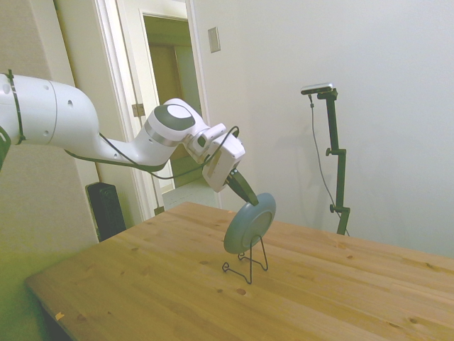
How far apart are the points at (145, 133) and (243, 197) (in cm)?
27.9
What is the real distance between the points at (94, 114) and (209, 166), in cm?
31.6
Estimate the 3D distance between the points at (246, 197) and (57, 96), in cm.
43.8
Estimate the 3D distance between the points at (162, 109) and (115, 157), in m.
0.148
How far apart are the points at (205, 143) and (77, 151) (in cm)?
26.7
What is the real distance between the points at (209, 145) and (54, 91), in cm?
32.4
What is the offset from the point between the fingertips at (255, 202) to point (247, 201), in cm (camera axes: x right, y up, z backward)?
-1.9, 0.3, -0.3
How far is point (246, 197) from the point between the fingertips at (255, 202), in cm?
2.5
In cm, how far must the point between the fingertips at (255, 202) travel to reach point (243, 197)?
3.1
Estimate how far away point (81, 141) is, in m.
0.504
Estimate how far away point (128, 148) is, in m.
0.658
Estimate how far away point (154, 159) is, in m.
0.674
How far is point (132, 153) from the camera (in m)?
0.659
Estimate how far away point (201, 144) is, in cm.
67.1
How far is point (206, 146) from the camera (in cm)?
67.1
